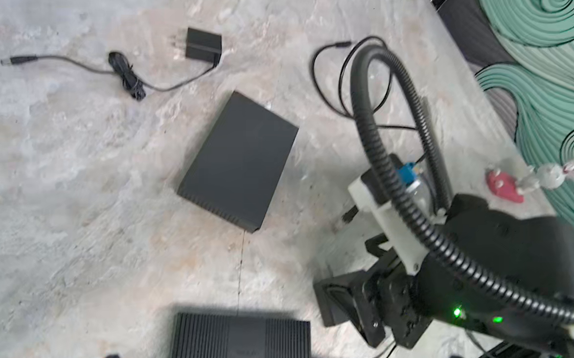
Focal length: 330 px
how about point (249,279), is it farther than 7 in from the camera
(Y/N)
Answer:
Y
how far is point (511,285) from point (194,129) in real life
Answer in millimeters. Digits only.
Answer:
376
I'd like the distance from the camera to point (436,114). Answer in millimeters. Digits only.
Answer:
652
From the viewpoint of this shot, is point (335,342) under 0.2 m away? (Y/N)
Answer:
N
